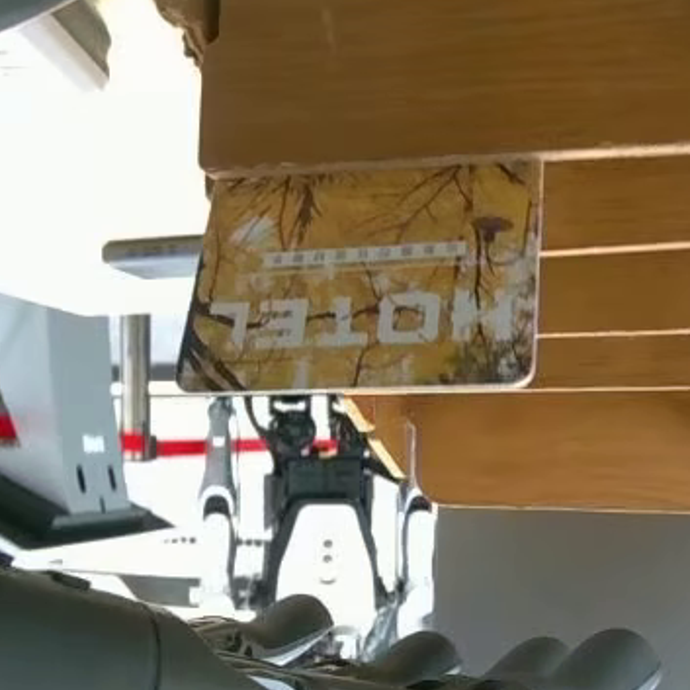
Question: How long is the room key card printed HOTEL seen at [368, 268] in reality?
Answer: 5.7 centimetres.

